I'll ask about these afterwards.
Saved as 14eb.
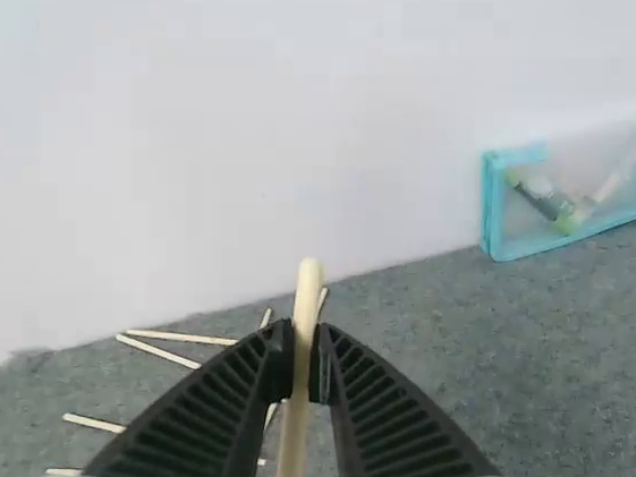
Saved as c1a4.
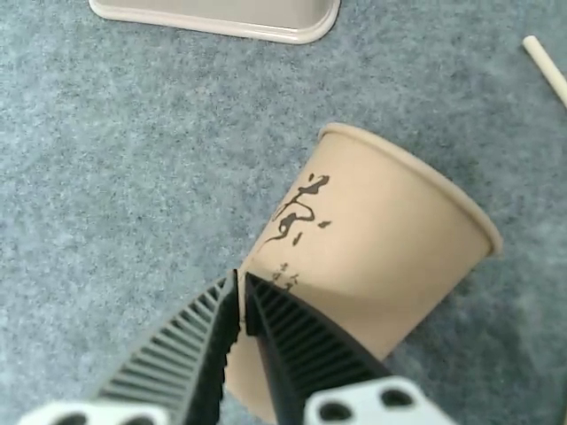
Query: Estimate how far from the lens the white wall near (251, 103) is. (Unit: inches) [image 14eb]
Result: 16.1 inches
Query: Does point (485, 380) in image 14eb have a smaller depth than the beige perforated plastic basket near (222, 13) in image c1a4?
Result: no
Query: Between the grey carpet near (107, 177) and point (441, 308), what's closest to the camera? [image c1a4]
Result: point (441, 308)
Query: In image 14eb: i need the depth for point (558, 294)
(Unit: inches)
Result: 19.0 inches
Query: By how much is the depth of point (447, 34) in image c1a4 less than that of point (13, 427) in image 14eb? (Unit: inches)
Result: 10.4 inches
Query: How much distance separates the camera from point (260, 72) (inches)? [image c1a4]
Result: 8.3 inches
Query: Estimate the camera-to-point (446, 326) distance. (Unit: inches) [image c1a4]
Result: 6.6 inches
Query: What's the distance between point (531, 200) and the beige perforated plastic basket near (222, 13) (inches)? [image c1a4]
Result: 7.0 inches
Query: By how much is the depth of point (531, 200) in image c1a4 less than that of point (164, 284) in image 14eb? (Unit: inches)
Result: 12.9 inches
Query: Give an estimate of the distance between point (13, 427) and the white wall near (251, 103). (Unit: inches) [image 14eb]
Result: 14.0 inches
